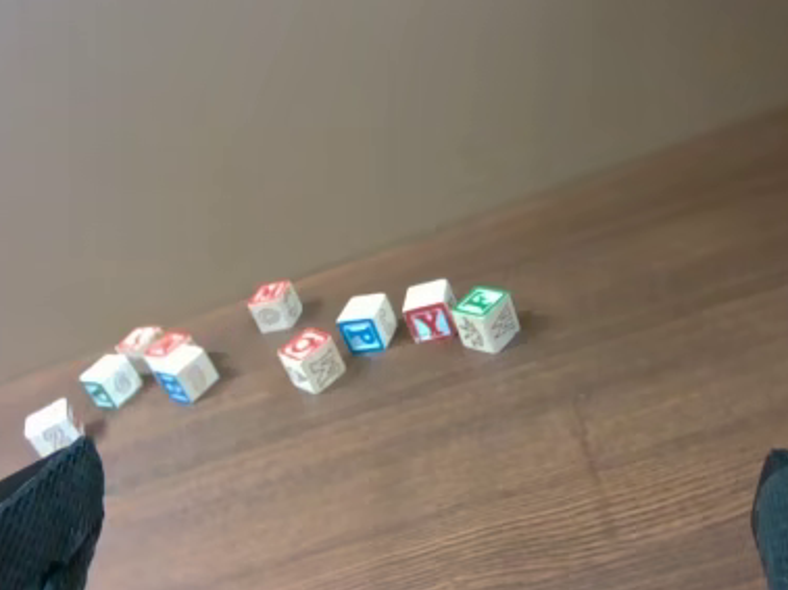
Ignoring sideways offset, the blue-print cube located at (367, 322) is ahead of the fingertips along the tool axis by 33.3 centimeters.
Horizontally, the white cube located at (313, 359) is offset from the gripper to the left.
The red-faced cube located at (428, 301) lies roughly 37.0 centimeters from the fingertips.
Aligning the TCP with the blue-print cube located at (367, 322) requires a shift to the left.
